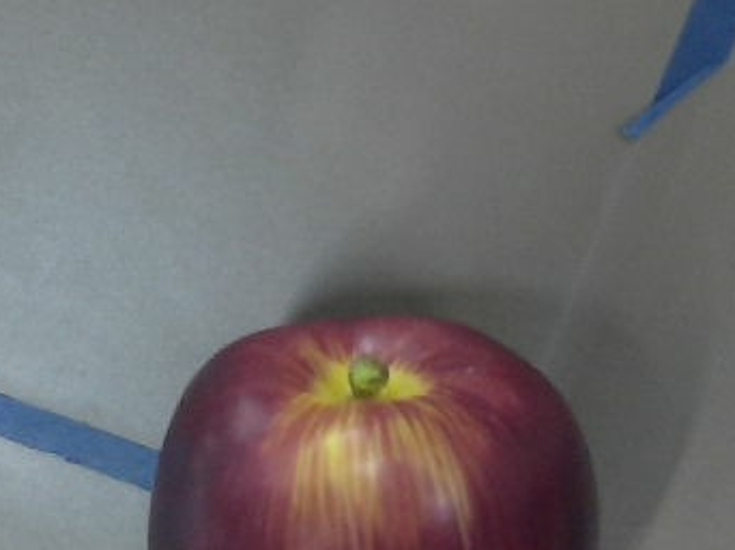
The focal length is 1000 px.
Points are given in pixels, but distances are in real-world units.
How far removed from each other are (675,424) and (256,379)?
9.1cm

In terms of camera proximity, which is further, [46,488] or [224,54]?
[46,488]

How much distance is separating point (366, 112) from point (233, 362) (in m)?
0.060

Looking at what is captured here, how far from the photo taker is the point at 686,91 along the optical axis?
0.193 m

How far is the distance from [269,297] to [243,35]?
0.174 ft

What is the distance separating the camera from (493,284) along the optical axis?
0.664ft

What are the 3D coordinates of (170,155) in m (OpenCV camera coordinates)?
(-0.040, -0.024, 0.202)

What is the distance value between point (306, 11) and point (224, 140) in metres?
0.030

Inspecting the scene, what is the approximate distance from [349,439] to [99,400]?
0.084 meters

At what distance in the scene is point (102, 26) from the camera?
19.8 cm

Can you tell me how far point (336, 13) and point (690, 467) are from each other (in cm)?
11.4

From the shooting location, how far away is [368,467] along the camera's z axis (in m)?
0.148

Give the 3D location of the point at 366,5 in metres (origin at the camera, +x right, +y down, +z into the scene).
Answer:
(0.000, -0.052, 0.194)

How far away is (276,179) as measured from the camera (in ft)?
0.660

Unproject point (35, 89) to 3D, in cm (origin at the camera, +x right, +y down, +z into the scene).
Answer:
(-6.8, -3.8, 20.1)

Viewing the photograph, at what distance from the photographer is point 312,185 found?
0.201 meters

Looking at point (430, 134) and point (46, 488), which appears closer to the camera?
point (430, 134)

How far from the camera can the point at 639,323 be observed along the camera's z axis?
0.662 ft

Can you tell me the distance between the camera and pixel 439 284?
0.203 m

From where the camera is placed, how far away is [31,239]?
0.680ft
